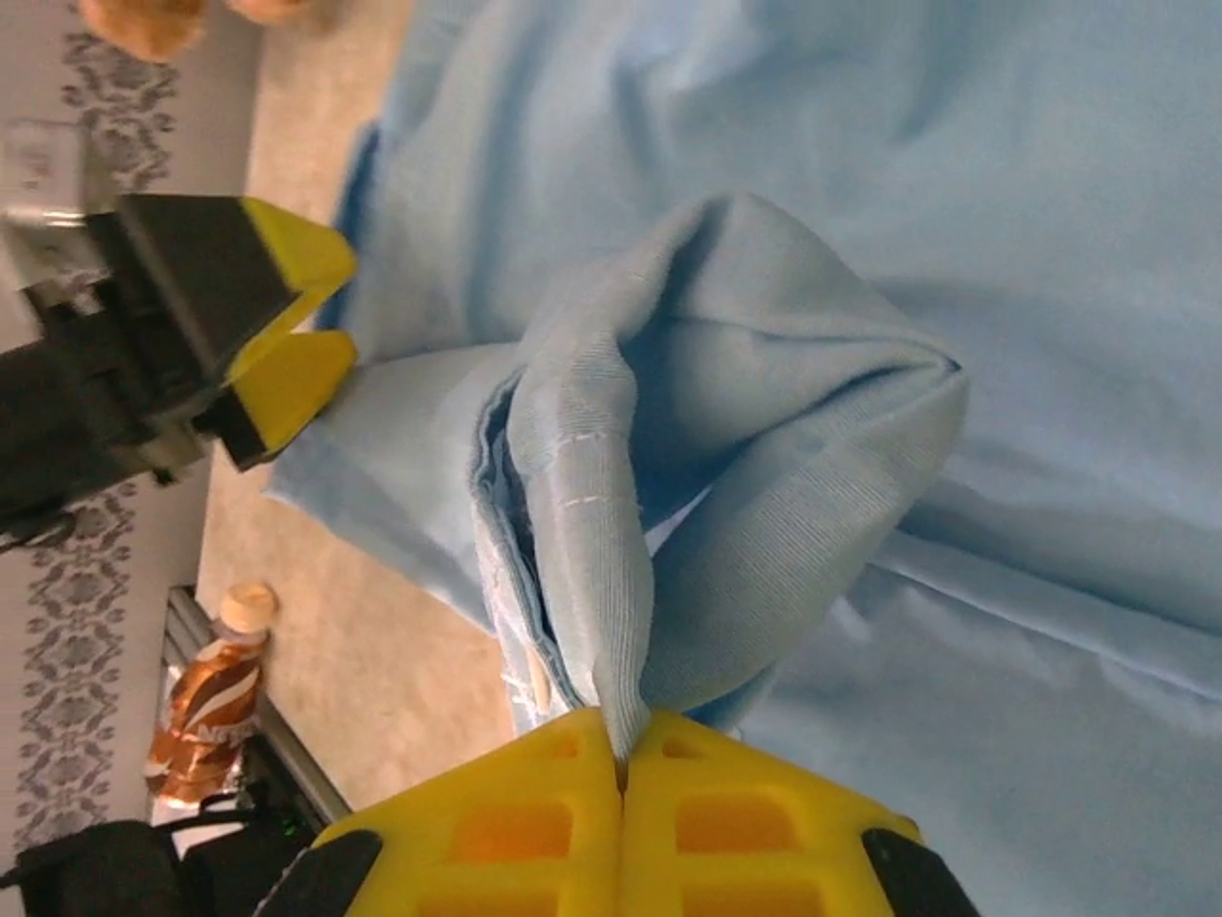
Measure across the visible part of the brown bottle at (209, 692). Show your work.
Actual size ≈ 5.5 cm
Endpoints: (177, 682), (256, 708)
Size in the image = √((256 − 177)² + (708 − 682)²) = 83 px
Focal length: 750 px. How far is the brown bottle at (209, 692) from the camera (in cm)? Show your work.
Distance = focal length × actual size ÷ size in the image = 750 × 5.5 ÷ 83 = 49.7 cm
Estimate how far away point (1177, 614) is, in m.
0.172
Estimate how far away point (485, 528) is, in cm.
10.2
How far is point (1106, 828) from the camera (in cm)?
18.1
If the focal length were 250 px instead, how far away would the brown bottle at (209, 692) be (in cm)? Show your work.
Distance = focal length × actual size ÷ size in the image = 250 × 5.5 ÷ 83 = 16.6 cm
